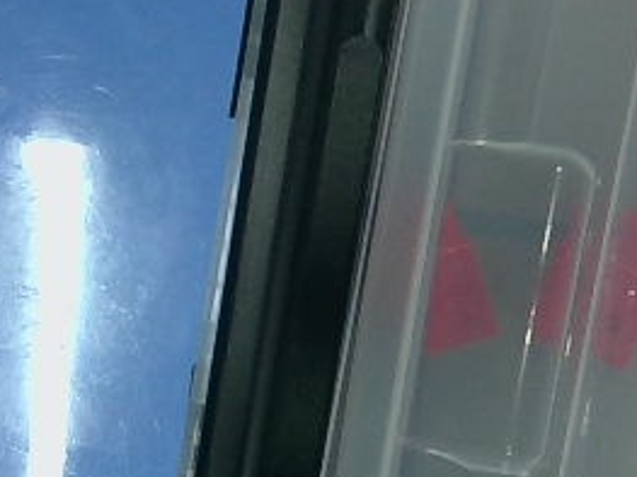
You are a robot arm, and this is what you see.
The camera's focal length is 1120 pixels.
**Question:** Checking: how far is the surface at x=313, y=18 from my camera right now (centimeters)? A rough figure will do.
**Answer:** 27

**Question:** Need depth of the surface at x=124, y=76 from the camera. Answer in centimeters. A rough figure will do.
**Answer:** 45

**Question:** Estimate the camera's range to the surface at x=148, y=400. Answer in centimeters. A rough figure will do.
**Answer:** 46

**Question:** camera distance: the surface at x=73, y=25 less than the surface at x=216, y=456?
**Answer:** no

**Question:** Quick one: depth of the surface at x=127, y=318 (centimeters)? A rough figure will do.
**Answer:** 46

